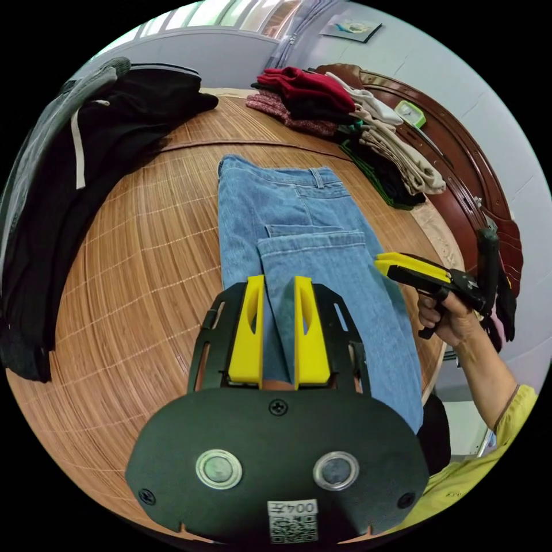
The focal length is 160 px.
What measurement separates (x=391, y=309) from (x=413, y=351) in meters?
0.124

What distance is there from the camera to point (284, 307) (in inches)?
8.01

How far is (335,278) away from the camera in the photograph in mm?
250

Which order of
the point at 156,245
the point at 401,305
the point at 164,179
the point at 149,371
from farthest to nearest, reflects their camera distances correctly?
the point at 401,305 → the point at 164,179 → the point at 156,245 → the point at 149,371

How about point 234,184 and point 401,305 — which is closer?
point 234,184

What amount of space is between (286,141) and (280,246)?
1.530ft

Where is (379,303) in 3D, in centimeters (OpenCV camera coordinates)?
(19.5, 4.2, 27.1)

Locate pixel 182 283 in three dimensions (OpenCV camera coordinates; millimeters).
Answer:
(-125, 3, 195)

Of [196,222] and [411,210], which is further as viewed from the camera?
[411,210]

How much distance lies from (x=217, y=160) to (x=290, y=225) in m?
0.243

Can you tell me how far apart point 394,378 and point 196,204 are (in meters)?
0.478

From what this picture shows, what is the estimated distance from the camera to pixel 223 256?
185 millimetres

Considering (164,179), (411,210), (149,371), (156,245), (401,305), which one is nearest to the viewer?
(149,371)

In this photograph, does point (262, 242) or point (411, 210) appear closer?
point (262, 242)

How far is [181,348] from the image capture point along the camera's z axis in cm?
16.8

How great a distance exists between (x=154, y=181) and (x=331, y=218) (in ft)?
1.173

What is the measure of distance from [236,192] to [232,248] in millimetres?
88

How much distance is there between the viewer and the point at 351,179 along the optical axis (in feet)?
1.592

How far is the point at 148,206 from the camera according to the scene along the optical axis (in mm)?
208

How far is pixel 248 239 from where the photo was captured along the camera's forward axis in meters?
0.204

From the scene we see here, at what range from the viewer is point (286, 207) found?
0.259m

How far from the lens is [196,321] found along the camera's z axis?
0.608ft

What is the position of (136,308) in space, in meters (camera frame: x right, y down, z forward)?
(-0.181, 0.035, 0.161)
